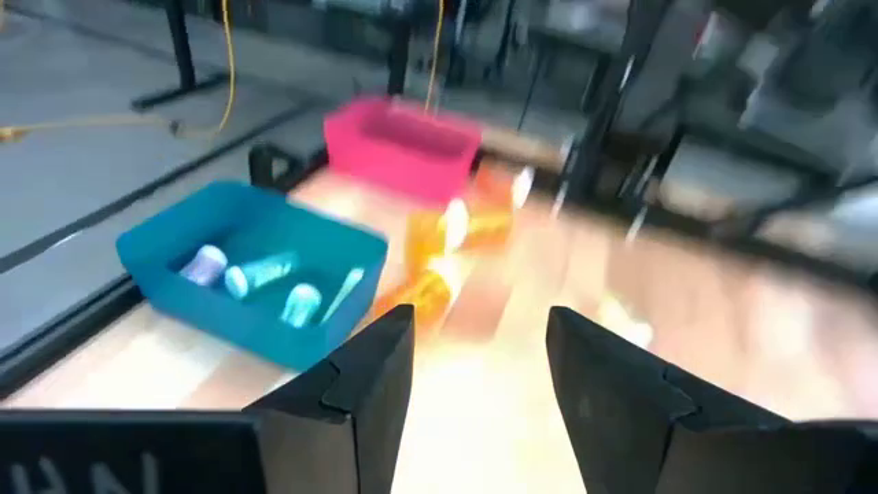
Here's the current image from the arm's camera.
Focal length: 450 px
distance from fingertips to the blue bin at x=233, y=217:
16 inches.
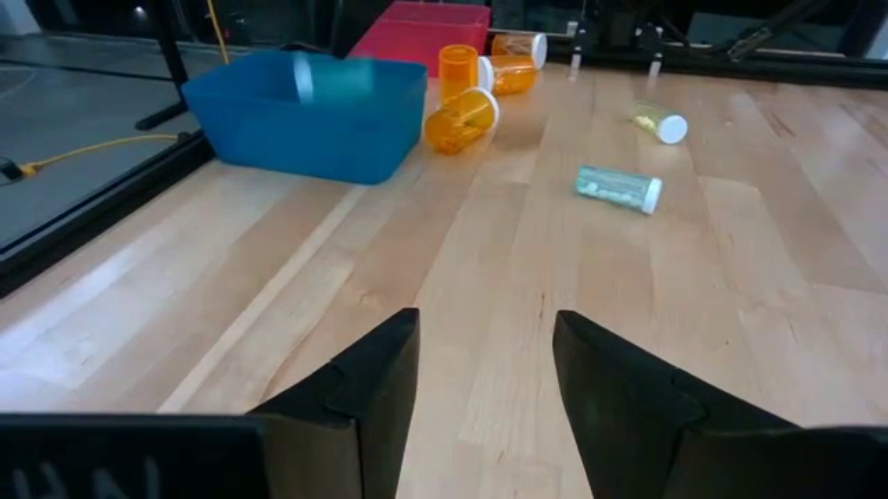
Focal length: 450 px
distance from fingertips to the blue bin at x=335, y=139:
11 inches.
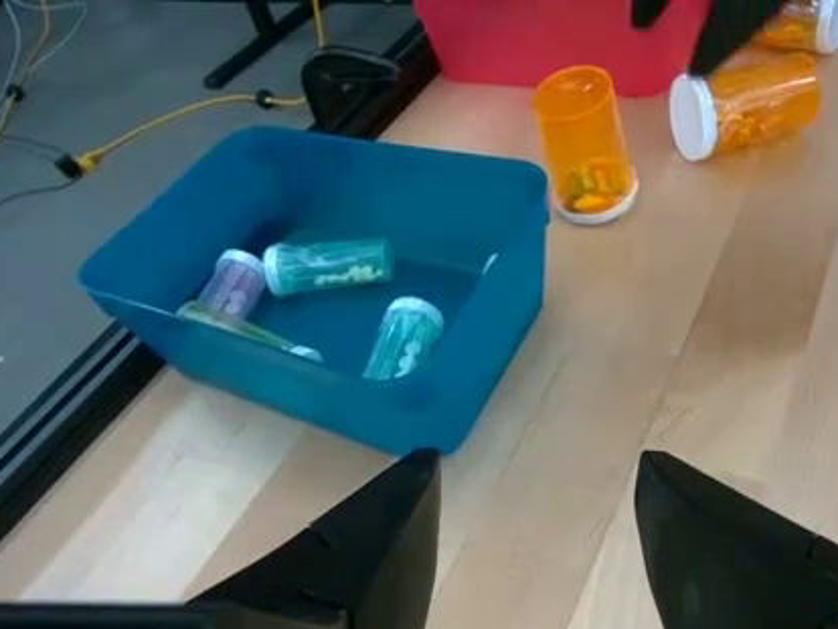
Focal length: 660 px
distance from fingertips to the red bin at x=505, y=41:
16 inches.
